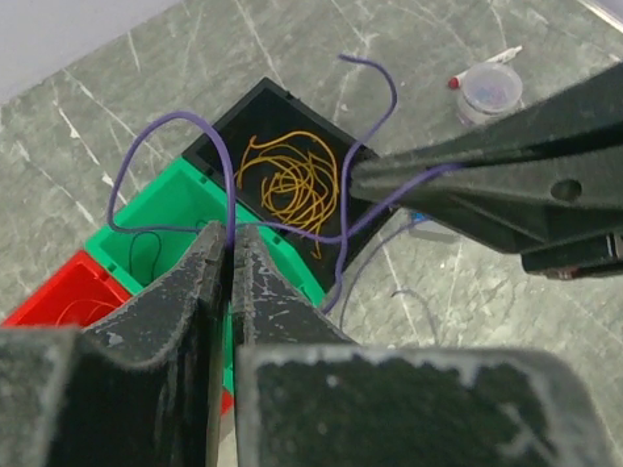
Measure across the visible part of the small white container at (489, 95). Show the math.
Actual size: about 6.9 cm
Edge pixels: (458, 102), (519, 78)
Size in pixels = sqrt((519 - 458)^2 + (102 - 78)^2) = 66 px
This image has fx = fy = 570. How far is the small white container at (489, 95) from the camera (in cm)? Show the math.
Distance = focal length * actual size / size in pixels = 570 * 6.9 / 66 = 59.6 cm
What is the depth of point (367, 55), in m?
0.682
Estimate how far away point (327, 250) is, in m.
0.551
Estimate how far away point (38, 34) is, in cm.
63.7
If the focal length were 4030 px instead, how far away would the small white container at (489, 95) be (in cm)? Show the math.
Distance = focal length * actual size / size in pixels = 4030 * 6.9 / 66 = 421.3 cm
